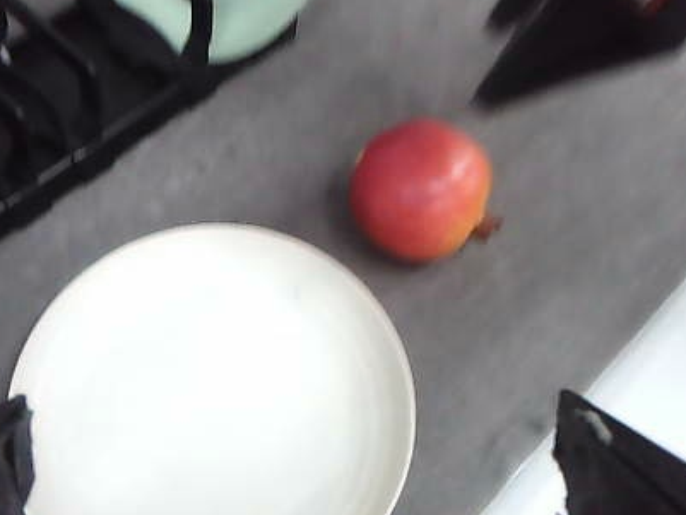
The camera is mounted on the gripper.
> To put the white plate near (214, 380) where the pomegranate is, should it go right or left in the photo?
right
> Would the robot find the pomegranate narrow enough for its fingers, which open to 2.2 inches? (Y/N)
N.
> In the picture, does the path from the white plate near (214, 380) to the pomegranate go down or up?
up
